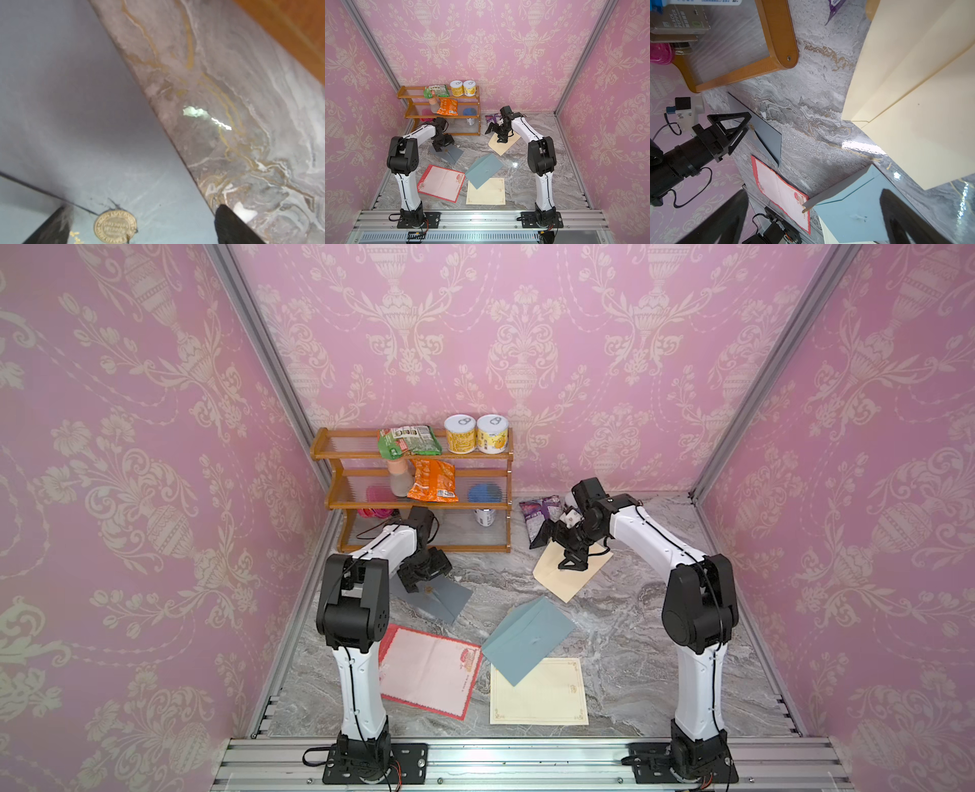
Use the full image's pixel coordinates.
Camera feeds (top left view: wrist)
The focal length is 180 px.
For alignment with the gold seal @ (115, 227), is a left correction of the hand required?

yes

